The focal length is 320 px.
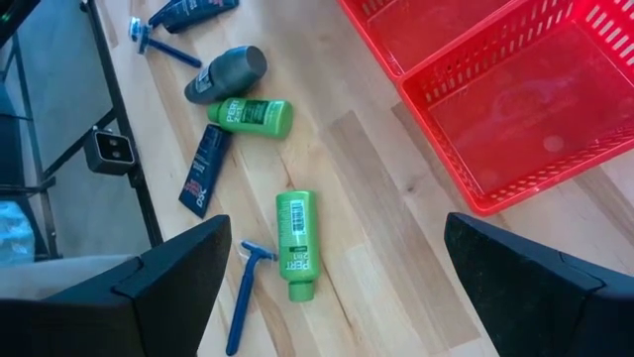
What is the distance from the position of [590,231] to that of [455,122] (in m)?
0.122

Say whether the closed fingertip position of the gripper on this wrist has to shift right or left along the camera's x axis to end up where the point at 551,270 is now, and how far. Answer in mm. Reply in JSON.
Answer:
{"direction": "right", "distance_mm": 39}

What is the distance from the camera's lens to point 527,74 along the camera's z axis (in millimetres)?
251

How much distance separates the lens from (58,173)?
2.017 meters

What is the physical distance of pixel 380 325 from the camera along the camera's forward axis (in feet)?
0.899

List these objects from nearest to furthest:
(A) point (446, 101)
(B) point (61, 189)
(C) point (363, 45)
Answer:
(A) point (446, 101)
(C) point (363, 45)
(B) point (61, 189)

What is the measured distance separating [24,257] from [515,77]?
235.4cm

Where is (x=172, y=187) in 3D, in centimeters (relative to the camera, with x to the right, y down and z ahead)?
(-17.4, 1.2, 39.5)

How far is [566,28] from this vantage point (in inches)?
9.61

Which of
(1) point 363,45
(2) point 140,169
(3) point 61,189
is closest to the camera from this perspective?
(1) point 363,45

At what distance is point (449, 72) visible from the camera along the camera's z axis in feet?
0.807

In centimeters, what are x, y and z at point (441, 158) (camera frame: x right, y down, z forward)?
(8.5, -1.3, 21.6)

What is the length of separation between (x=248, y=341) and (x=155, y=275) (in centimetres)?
29.9

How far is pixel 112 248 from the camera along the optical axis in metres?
1.701

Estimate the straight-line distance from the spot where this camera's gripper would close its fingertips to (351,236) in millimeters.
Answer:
190

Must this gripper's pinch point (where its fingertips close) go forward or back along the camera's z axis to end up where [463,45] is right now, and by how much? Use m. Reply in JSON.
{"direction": "forward", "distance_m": 0.113}

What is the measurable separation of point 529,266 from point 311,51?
0.312 m

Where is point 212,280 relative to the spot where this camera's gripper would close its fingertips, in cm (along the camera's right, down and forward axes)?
(-3.9, 1.0, -1.8)

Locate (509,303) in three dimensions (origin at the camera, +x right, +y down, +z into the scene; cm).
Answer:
(4.8, 3.1, 7.8)

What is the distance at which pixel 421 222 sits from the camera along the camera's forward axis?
27.1 centimetres

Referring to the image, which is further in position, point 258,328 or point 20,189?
point 20,189

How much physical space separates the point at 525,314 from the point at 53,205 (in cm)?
255.1

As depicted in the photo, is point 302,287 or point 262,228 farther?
point 262,228

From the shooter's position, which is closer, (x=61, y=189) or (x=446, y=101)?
(x=446, y=101)

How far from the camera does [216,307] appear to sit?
1.133 feet

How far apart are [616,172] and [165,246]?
0.940 ft

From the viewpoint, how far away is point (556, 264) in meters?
0.069
